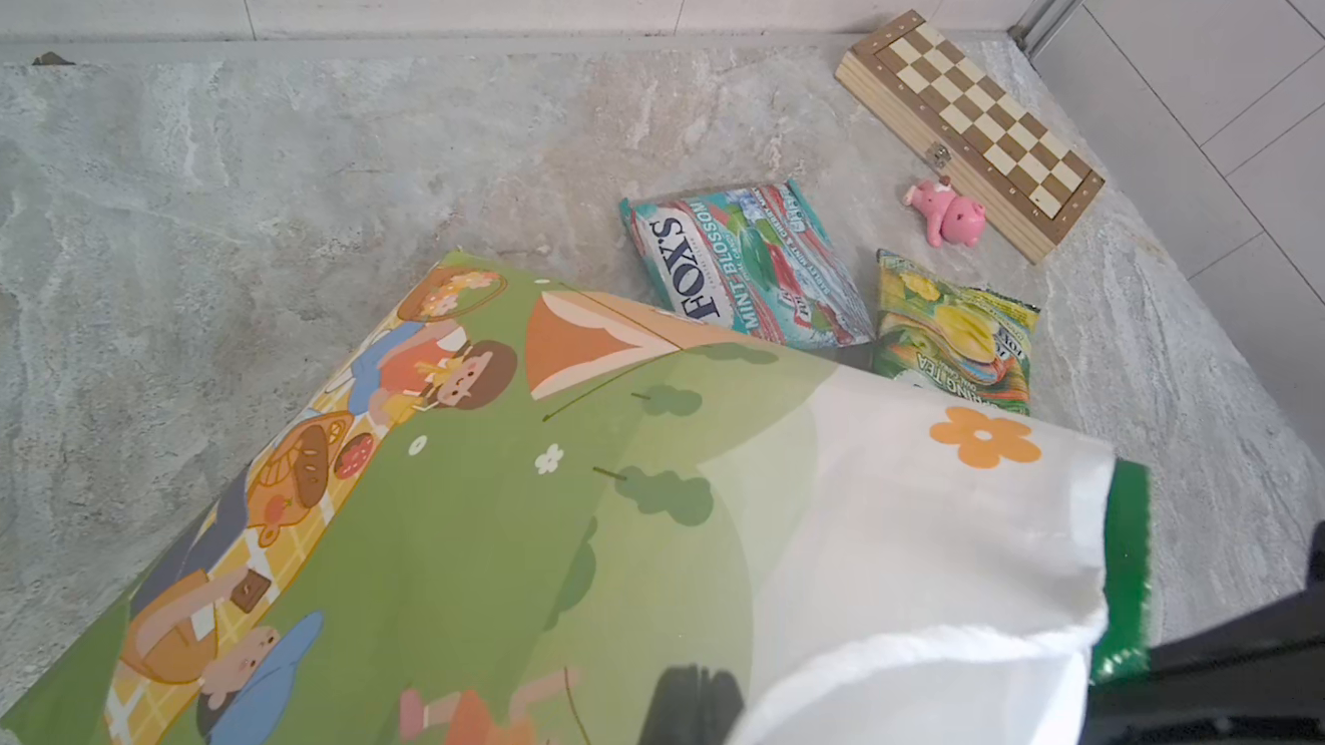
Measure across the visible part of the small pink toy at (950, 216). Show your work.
True span ≈ 6.3 cm
Edges: (927, 180), (970, 246)
Span in pixels = √((970 − 927)² + (246 − 180)²) = 79 px
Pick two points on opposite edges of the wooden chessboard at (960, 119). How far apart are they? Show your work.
True span ≈ 24.2 cm
Edges: (871, 35), (1073, 225)
Span in pixels = √((1073 − 871)² + (225 − 35)²) = 277 px
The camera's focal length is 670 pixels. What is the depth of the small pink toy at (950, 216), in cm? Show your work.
Depth = focal length × true span ÷ span in pixels = 670 × 6.3 ÷ 79 = 53.4 cm
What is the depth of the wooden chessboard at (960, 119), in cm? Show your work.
Depth = focal length × true span ÷ span in pixels = 670 × 24.2 ÷ 277 = 58.5 cm
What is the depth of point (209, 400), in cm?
34.0
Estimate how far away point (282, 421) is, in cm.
34.5
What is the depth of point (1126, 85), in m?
0.738
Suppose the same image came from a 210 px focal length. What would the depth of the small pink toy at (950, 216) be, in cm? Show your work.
Depth = focal length × true span ÷ span in pixels = 210 × 6.3 ÷ 79 = 16.7 cm
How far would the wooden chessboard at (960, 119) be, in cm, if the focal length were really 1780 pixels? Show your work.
Depth = focal length × true span ÷ span in pixels = 1780 × 24.2 ÷ 277 = 155.5 cm
